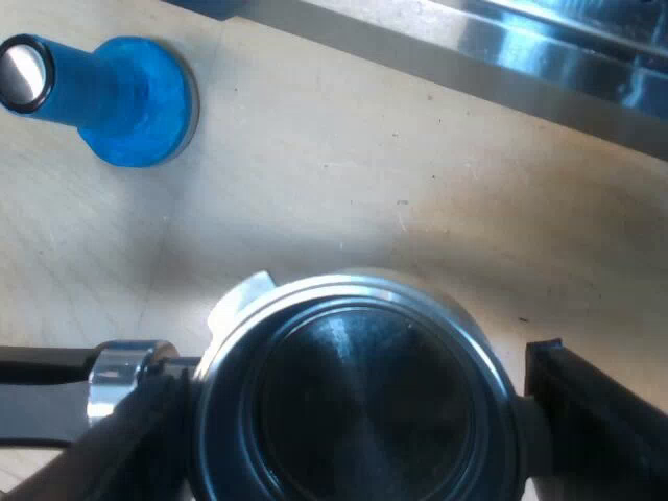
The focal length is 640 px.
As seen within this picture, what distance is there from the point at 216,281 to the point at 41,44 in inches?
4.21

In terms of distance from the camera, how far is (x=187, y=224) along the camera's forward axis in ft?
0.86

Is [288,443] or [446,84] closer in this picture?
[288,443]

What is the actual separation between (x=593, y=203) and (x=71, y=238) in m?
0.21

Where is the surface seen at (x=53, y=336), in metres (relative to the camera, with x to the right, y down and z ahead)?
(-0.127, 0.033, 0.283)

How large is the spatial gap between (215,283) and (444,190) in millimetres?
100

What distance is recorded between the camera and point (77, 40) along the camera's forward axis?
0.875 feet

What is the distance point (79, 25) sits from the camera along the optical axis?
0.27 m

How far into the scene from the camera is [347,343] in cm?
11.8

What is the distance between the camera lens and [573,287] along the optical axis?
0.744ft

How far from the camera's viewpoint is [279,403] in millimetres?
121

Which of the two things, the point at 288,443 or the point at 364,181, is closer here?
the point at 288,443

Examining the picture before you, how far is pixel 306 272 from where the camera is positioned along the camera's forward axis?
0.826 feet

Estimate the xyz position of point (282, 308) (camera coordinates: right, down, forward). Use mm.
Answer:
(-10, 8, 108)

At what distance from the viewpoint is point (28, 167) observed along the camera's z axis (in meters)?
0.28

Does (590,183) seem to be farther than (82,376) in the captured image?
Yes

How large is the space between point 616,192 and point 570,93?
0.06m
